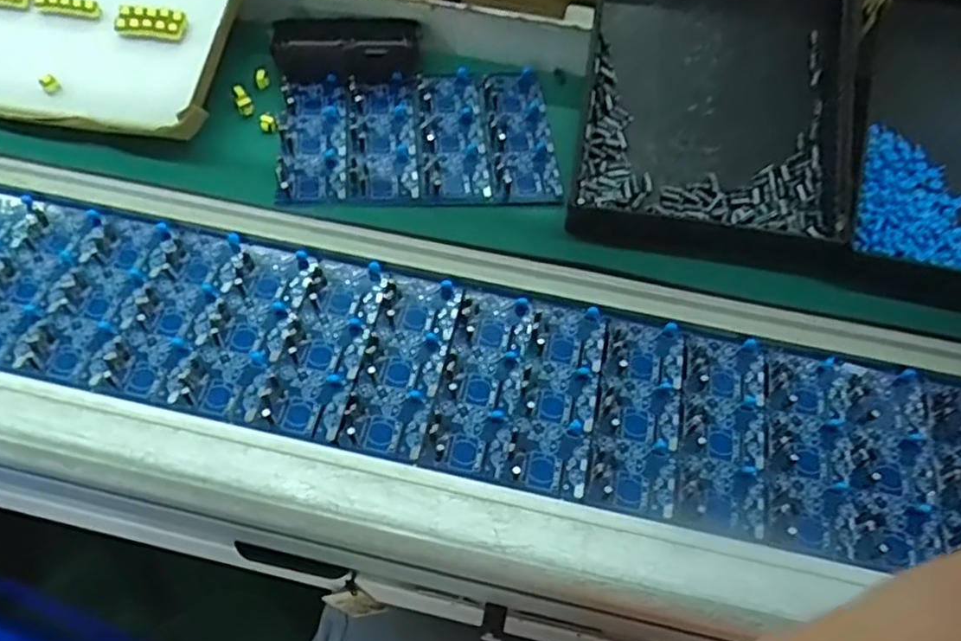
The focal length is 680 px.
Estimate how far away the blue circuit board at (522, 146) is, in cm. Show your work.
Opposite edges: (506, 73), (533, 205)
Actual size ≈ 10.0 cm
Size in pixels = √((533 - 506)² + (205 - 73)²) = 135 px
Depth = focal length · actual size / size in pixels = 680 · 10.0 / 135 = 50.4 cm
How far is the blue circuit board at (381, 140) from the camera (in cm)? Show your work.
Opposite edges: (396, 76), (400, 203)
Actual size ≈ 9.3 cm
Size in pixels = √((400 - 396)² + (203 - 76)²) = 127 px
Depth = focal length · actual size / size in pixels = 680 · 9.3 / 127 = 49.8 cm
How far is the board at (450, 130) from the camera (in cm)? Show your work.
Opposite edges: (454, 73), (464, 205)
Actual size ≈ 9.6 cm
Size in pixels = √((464 - 454)² + (205 - 73)²) = 132 px
Depth = focal length · actual size / size in pixels = 680 · 9.6 / 132 = 49.5 cm
